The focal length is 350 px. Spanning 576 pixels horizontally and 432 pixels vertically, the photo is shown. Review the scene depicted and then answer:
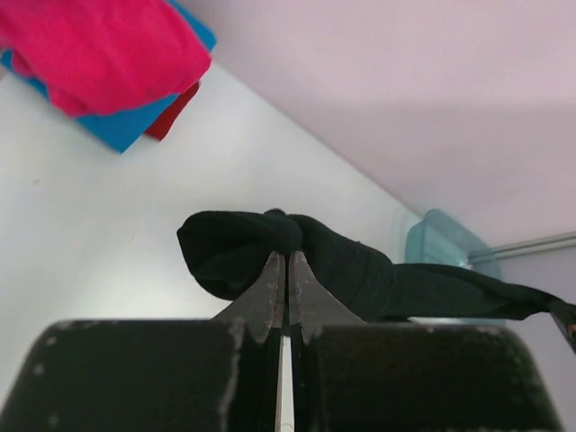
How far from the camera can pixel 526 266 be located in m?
0.943

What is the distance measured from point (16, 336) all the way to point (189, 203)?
280 millimetres

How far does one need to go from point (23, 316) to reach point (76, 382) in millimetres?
499

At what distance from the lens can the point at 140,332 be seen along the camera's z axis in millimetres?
33

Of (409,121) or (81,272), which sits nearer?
(81,272)

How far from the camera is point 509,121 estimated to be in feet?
2.068

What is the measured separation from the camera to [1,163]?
0.443 metres

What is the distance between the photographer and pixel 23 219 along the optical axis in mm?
441

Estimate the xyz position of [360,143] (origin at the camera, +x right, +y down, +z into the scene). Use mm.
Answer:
(152, -165, 771)

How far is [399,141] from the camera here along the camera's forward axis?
0.739m

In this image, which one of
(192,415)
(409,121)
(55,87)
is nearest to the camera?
(192,415)

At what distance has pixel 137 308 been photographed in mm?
490

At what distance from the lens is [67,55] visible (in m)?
0.416

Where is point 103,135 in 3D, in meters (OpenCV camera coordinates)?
(-0.270, -0.120, 0.500)

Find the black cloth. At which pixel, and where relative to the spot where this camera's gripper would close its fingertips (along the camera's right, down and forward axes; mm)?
(243, 248), offset (-20, -4, 9)

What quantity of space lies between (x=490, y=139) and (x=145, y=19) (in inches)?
24.88

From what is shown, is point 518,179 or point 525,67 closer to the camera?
point 525,67

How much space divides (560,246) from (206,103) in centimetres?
91.8
